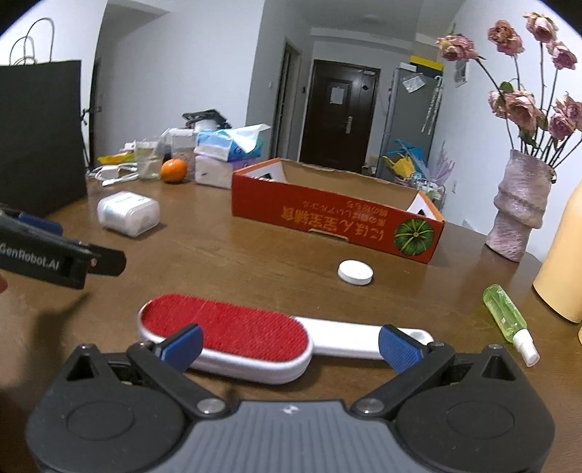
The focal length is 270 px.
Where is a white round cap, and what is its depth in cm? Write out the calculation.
Position in the image: (356, 273)
Opposite edges: (338, 268), (372, 276)
Size in the image = sqrt((372 - 338)^2 + (276 - 268)^2) = 35 px
Actual size ≈ 4.1 cm
Distance from the camera = focal length * actual size / size in the image = 270 * 4.1 / 35 = 31.6 cm
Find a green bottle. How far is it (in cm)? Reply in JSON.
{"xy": [504, 311], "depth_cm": 24.9}
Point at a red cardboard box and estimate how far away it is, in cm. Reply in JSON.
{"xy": [370, 212], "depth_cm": 36.2}
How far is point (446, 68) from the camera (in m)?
1.976
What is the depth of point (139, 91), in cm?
261.4
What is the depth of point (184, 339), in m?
0.107
